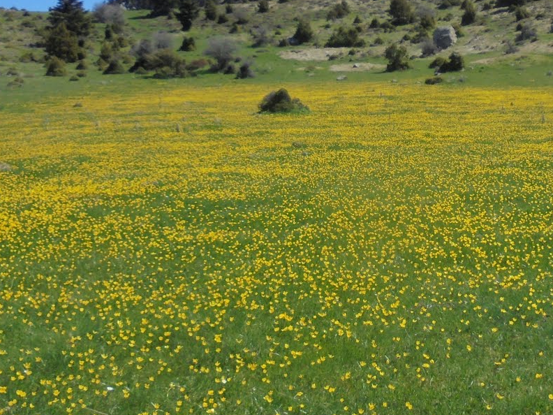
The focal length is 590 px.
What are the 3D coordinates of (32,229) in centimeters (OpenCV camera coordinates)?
(-709, 66, 1914)

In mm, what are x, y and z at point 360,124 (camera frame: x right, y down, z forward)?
(5568, -5422, 38245)

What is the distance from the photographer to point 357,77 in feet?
226

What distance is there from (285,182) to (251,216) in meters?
4.60

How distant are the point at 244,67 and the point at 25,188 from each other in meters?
50.3

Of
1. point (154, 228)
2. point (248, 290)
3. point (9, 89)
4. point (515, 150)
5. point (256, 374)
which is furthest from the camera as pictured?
point (9, 89)

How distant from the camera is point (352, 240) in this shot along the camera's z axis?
52.8 ft

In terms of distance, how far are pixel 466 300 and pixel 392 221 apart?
236 inches

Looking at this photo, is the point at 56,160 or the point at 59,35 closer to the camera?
the point at 56,160

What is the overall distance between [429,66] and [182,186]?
55014mm

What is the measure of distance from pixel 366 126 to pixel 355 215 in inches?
783

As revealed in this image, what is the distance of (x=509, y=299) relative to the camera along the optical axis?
11.5 meters

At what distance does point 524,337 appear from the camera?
1006 cm

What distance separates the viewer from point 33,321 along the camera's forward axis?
12636 millimetres

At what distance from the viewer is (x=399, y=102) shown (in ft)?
160

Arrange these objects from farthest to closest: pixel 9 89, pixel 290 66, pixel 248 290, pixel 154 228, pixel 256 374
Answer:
pixel 290 66 > pixel 9 89 > pixel 154 228 > pixel 248 290 > pixel 256 374

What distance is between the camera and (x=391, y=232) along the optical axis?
16.4m

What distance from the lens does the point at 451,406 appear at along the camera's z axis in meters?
8.37

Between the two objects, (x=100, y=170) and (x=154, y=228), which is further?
(x=100, y=170)

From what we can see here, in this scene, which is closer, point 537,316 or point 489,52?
point 537,316

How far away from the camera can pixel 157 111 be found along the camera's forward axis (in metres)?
49.9

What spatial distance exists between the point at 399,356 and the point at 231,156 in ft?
68.7

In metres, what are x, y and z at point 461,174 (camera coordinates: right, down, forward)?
(7.44, -1.34, 22.80)
